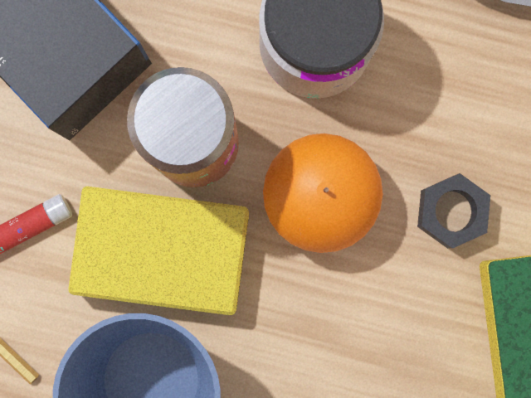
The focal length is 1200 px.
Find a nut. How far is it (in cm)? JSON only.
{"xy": [474, 201], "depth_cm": 70.1}
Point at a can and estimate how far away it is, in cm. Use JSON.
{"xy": [184, 126], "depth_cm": 58.9}
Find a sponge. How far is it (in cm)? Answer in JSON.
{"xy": [158, 250], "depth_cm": 68.9}
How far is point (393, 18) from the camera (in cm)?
72.6
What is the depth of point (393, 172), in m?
0.722
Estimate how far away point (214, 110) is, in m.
0.589
